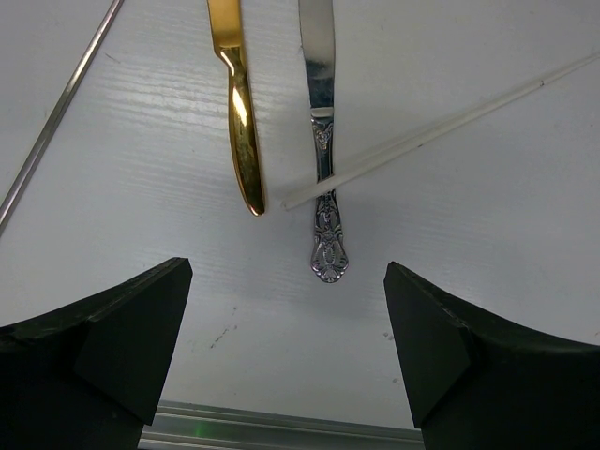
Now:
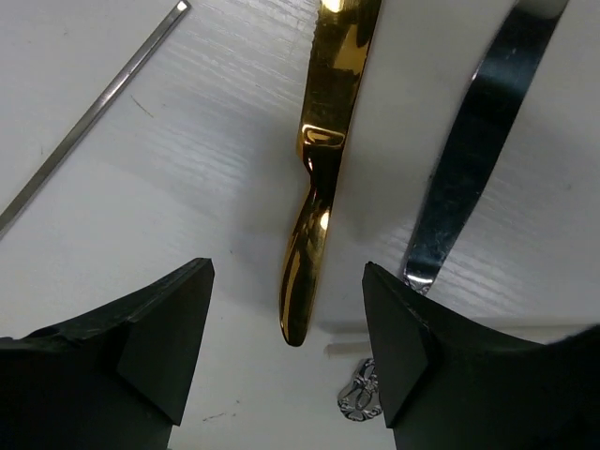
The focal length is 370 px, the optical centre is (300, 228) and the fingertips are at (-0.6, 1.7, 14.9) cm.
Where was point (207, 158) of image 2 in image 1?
[161, 81]
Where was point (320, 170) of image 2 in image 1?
[232, 57]
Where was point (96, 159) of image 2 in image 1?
[86, 107]
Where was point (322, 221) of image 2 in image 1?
[245, 91]
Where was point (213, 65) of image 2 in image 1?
[151, 15]
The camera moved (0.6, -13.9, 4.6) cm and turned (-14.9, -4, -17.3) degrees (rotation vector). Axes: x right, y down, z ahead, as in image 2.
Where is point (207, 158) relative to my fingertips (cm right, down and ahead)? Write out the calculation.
Same point in image 1: (161, 81)
Lens distortion: small
With the camera's turn undone = (161, 81) rotated by (14.9, 4, 17.3) degrees = (241, -79)
Shift in y = -79 − 158 = -237 px
Pixels from centre = -79 − 228 = -307 px
Depth = (focal length × move down − pixels from centre × move ahead) / shift = (370 × (-13.9) − (-307) × 4.6) / (-237) = (-5143 − (-1412.2)) / (-237) = -3730.8 / (-237) = 15.7 cm
Right of the camera = (x − centre x) × depth / focal length = (207 − 300) × 15.7 / 370 = -3.9 cm
Down from the camera = (y − centre y) × depth / focal length = (158 − 228) × 15.7 / 370 = -3.0 cm
From the fingertips = (right, down, depth) − fingertips = (-3.9, -3.0, 15.7) − (-0.6, 1.7, 14.9) = (-3.3, -4.7, 0.8) cm
If I closed now, would that point be between the fingertips? no
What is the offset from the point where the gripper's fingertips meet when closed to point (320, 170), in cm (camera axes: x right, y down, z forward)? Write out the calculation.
Same point in image 1: (232, 57)
Lens distortion: small
With the camera's turn undone = (232, 57) rotated by (14.9, 4, 17.3) degrees = (328, -88)
Shift in y = -88 − 170 = -258 px
Pixels from centre = -88 − 228 = -316 px
Depth = (focal length × move down − pixels from centre × move ahead) / shift = (370 × (-13.9) − (-316) × 4.6) / (-258) = (-5143 − (-1453.6)) / (-258) = -3689.4 / (-258) = 14.3 cm
Right of the camera = (x − centre x) × depth / focal length = (320 − 300) × 14.3 / 370 = 0.8 cm
Down from the camera = (y − centre y) × depth / focal length = (170 − 228) × 14.3 / 370 = -2.2 cm
From the fingertips = (right, down, depth) − fingertips = (0.8, -2.2, 14.3) − (-0.6, 1.7, 14.9) = (1.4, -3.9, -0.6) cm
If I closed now, would that point be between the fingertips? no
